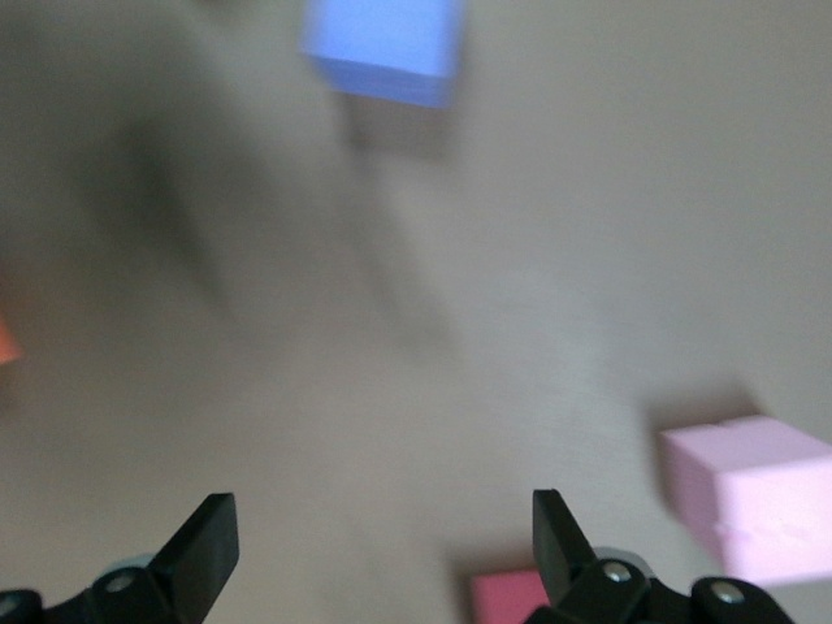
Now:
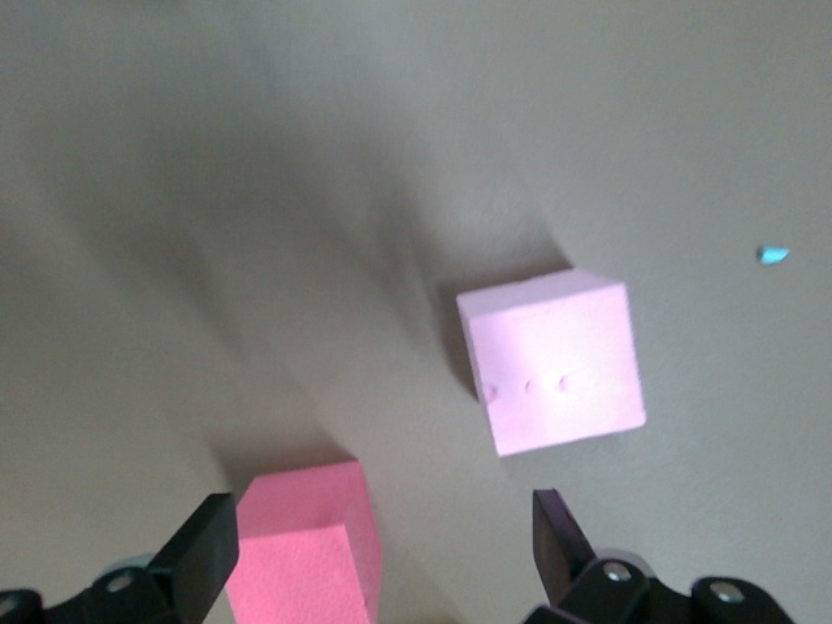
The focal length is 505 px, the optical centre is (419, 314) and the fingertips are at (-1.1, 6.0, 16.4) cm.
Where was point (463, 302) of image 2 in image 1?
[688, 444]
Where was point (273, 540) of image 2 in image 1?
out of view
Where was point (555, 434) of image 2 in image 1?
[780, 569]
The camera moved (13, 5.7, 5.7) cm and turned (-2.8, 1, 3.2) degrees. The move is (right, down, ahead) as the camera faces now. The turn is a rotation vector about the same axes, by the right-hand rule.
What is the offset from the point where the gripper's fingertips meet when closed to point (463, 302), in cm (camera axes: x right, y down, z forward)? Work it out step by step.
Match in image 1: (688, 444)
Lens distortion: small
Without the rotation = (688, 444) rotated by (2.8, -1, -3.2) degrees = (680, 402)
Shift in x = 680 − 463 = 217 px
Pixels from centre = 680 − 419 = 261 px
Depth = (focal length × move right − pixels from centre × move ahead) ÷ shift = (505 × 13 − 261 × 5.7) ÷ 217 = (6565 − 1487.7) ÷ 217 = 5077.3 ÷ 217 = 23.4 cm
Right of the camera = (x − centre x) × depth ÷ focal length = (463 − 419) × 23.4 ÷ 505 = 2.0 cm
Down from the camera = (y − centre y) × depth ÷ focal length = (302 − 314) × 23.4 ÷ 505 = -0.6 cm
From the fingertips = (right, down, depth) − fingertips = (2.0, -0.6, 23.4) − (-1.1, 6.0, 16.4) = (3.1, -6.6, 7.0) cm
Between the fingers? no
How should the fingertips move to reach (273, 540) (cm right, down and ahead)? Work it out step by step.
Match in image 1: out of view, so can't triangulate
Estimated depth ≈ 21.5 cm
Right of the camera = (x − centre x) × depth ÷ focal length = (273 − 419) × 21.5 ÷ 505 = -6.2 cm
Down from the camera = (y − centre y) × depth ÷ focal length = (540 − 314) × 21.5 ÷ 505 = 9.6 cm
From the fingertips = (right, down, depth) − fingertips = (-6.2, 9.6, 21.5) − (-1.1, 6.0, 16.4) = (-5.1, 3.6, 5.1) cm
Between the fingers? no
